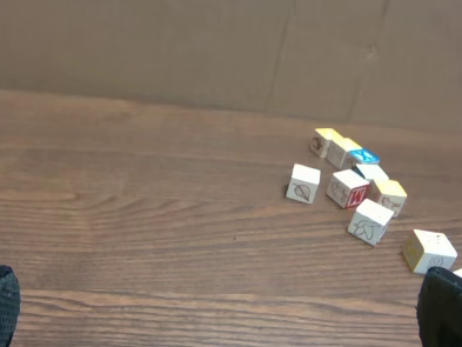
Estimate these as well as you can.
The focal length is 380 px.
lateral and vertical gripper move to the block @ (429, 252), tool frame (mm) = right by 195, down by 158
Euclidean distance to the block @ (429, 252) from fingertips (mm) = 318
